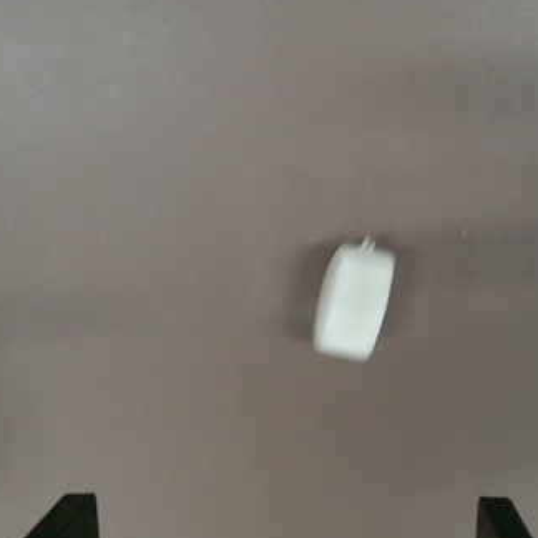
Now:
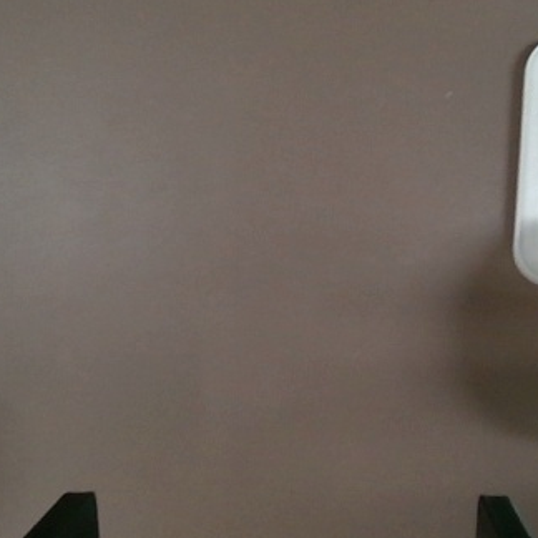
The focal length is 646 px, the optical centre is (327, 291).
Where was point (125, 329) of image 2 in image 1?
[130, 228]
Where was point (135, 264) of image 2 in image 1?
[129, 131]
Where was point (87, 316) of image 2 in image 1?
[73, 214]
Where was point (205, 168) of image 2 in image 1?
out of view
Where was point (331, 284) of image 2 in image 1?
[426, 136]
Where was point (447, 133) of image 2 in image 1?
out of view
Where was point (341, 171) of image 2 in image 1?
out of view
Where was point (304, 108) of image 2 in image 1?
out of view
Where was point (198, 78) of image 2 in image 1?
out of view
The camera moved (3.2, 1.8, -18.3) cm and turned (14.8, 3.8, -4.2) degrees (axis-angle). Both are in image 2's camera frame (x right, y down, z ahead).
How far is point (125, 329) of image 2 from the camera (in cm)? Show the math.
In image 1: (130, 228)
Lens distortion: small
Corrected for the turn = (130, 228) rotated by (-14.8, -3.8, 4.2) degrees = (80, 380)
Disparity in y = 380 − 329 = 51 px
Pixels from centre = 380 − 291 = 89 px
Depth = (focal length × move down − pixels from centre × move ahead) / disparity = (646 × 1.8 − 89 × (-18.3)) / 51 = (1162.8 − (-1628.7)) / 51 = 2791.5 / 51 = 54.7 cm
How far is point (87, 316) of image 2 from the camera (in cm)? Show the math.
In image 1: (73, 214)
Lens distortion: small
Corrected for the turn = (73, 214) rotated by (-14.8, -3.8, 4.2) degrees = (23, 361)
Disparity in x = 23 − 87 = -64 px
Pixels from centre = 23 − 327 = -304 px
Depth = (focal length × move right − pixels from centre × move ahead) / disparity = (646 × 3.2 − (-304) × (-18.3)) / (-64) = (2067.2 − 5563.2) / (-64) = -3496 / (-64) = 54.6 cm
